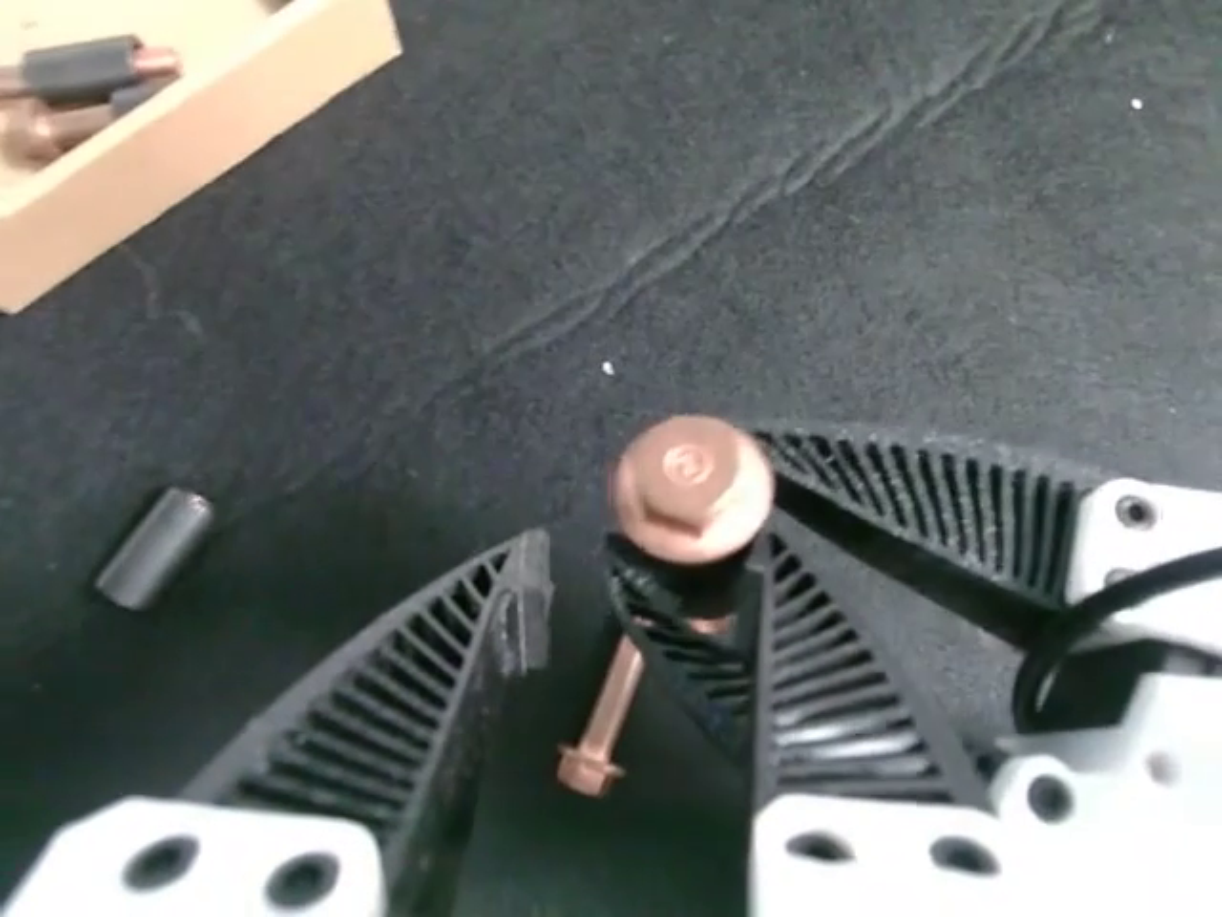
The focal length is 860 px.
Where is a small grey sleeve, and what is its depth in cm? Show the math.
Pixel: (155, 547)
Endpoints: (114, 602), (198, 495)
Span in pixels = √((198 - 114)² + (602 - 495)²) = 136 px
True span ≈ 4.1 cm
Depth = focal length · true span / span in pixels = 860 · 4.1 / 136 = 25.9 cm
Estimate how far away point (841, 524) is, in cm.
14.2
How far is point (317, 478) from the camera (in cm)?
27.2
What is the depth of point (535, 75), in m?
0.297
